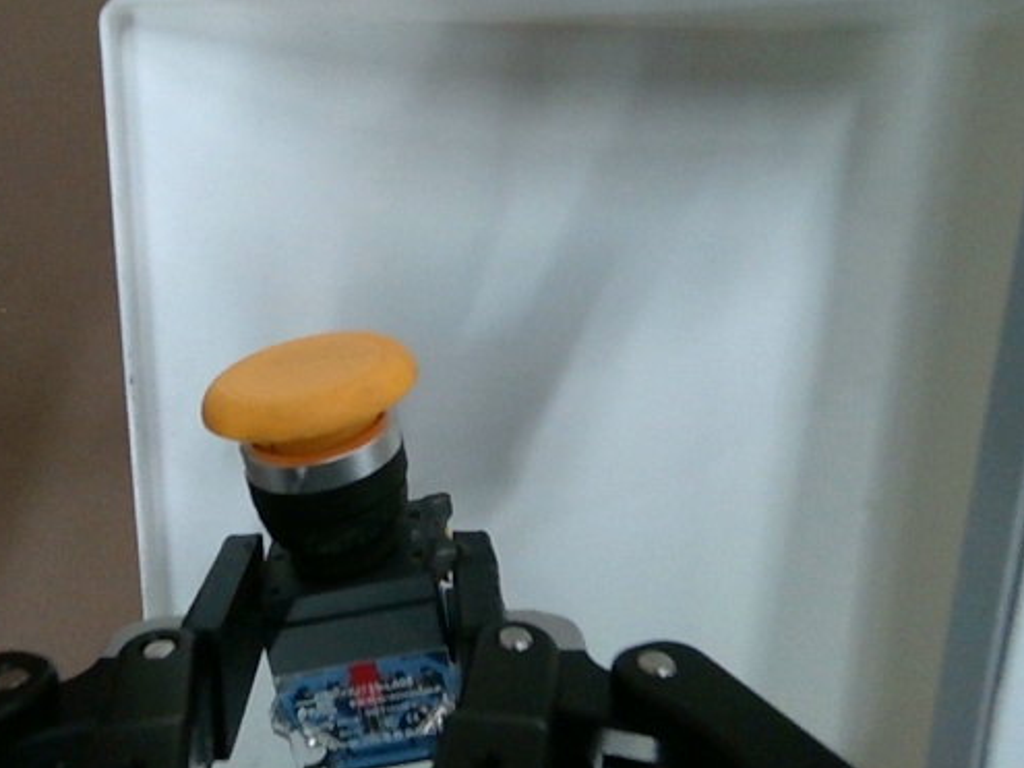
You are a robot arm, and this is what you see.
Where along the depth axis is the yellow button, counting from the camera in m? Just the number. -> 0.141
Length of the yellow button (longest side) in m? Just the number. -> 0.040
